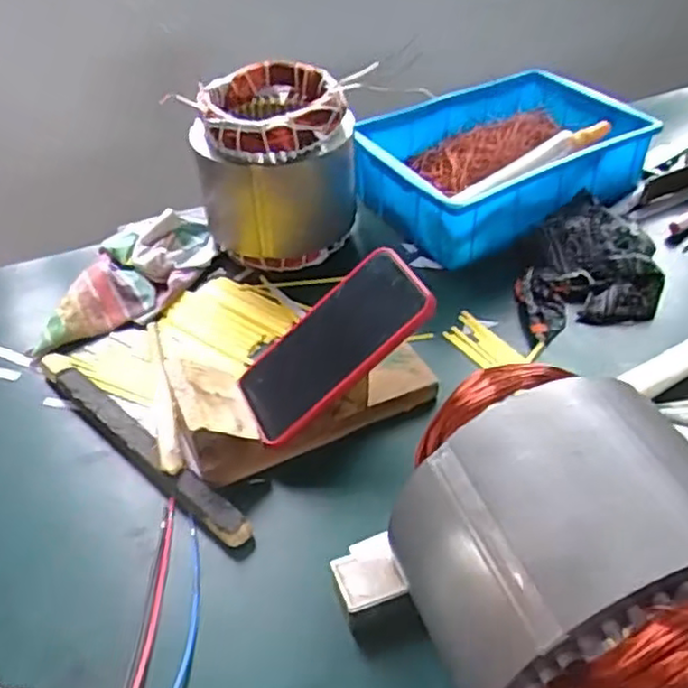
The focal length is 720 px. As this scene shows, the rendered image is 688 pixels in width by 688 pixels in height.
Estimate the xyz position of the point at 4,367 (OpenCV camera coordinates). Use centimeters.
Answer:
(-30.2, 2.0, 64.0)

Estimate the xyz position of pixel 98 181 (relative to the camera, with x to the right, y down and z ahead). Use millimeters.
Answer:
(-362, -239, 1063)

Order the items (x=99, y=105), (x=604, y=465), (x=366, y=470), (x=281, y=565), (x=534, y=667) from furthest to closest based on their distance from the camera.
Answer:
(x=99, y=105) > (x=366, y=470) > (x=281, y=565) > (x=604, y=465) > (x=534, y=667)

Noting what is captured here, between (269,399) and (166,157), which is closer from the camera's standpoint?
(269,399)

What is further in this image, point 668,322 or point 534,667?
point 668,322

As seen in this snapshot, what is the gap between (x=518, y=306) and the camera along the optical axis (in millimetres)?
694

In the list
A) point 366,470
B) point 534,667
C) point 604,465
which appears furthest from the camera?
point 366,470

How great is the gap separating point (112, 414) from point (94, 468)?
0.044 metres

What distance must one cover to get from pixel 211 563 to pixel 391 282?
245 mm

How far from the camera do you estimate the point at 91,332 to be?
2.202 ft

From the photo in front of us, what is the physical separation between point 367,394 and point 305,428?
0.058 meters

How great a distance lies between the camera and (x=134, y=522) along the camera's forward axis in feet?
1.724

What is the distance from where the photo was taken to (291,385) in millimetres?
578

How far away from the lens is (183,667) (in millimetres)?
466

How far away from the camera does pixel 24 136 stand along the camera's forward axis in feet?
3.468

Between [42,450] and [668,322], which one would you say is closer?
[42,450]

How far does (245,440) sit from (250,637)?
13.4 centimetres

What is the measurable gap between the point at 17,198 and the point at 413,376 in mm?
791

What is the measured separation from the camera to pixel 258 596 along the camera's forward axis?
0.488m

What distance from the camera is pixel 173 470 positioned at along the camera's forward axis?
0.532m

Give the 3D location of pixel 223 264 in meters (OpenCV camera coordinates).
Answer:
(-0.123, -0.081, 0.736)

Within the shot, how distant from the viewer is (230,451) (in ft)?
1.728

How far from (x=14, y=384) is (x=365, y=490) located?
12.69 inches
